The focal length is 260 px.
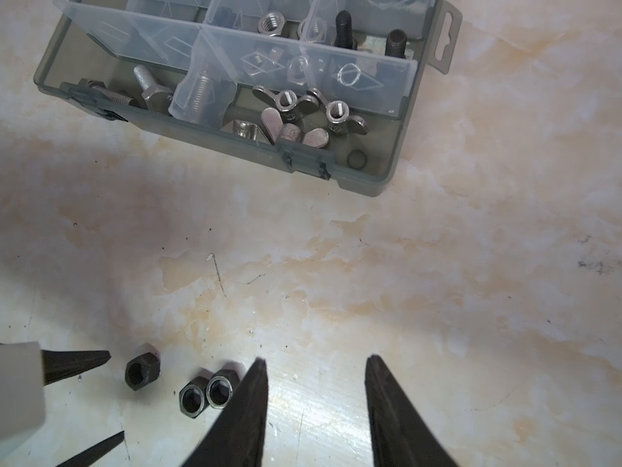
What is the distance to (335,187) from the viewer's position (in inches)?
7.98

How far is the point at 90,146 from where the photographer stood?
0.26m

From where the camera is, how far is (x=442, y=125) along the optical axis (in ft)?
0.63

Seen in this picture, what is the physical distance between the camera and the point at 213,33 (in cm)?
17.5

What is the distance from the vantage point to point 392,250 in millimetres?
188

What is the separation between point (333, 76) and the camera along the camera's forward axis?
0.574 ft

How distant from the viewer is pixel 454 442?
16.7 centimetres

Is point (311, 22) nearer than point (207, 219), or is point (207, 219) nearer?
point (311, 22)

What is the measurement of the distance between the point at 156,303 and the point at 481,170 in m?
0.27

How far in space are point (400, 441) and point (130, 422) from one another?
0.785 feet

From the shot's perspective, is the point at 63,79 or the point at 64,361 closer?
the point at 64,361

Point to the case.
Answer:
(377, 169)

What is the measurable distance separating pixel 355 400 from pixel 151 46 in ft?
1.01

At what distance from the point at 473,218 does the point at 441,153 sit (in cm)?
5.0

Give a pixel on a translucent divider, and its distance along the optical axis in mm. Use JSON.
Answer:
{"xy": [218, 57], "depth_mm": 195}

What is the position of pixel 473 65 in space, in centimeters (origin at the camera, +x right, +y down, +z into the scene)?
(12.5, -12.0, 19.3)

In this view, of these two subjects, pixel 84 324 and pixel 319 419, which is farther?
pixel 84 324

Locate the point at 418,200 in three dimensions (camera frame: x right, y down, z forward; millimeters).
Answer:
(78, -23, 189)

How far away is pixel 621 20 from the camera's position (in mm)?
176
